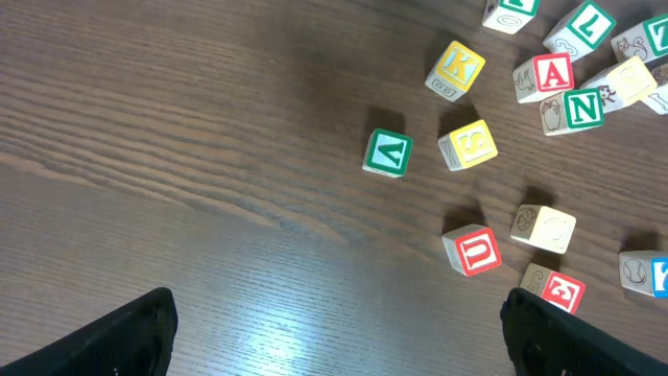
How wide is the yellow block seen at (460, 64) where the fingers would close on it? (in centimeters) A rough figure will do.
Best guess: 3 cm.
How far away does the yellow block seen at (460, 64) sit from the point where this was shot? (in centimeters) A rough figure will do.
Roughly 26 cm.
